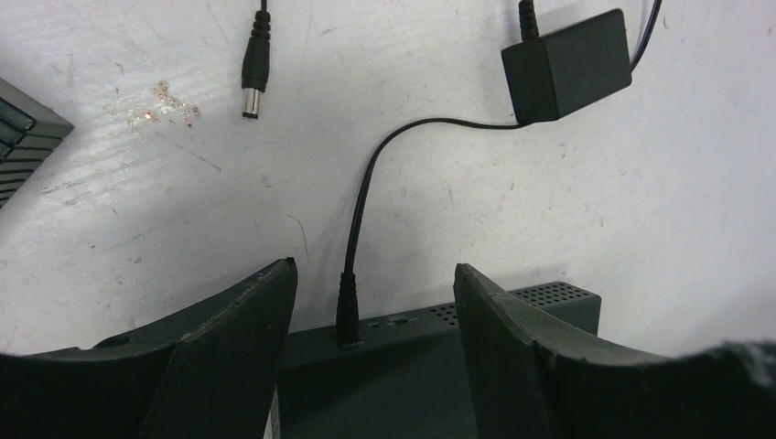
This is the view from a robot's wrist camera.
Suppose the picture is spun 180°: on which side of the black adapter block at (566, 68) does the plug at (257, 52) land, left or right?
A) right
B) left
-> A) right
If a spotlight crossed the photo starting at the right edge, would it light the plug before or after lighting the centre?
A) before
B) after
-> B) after
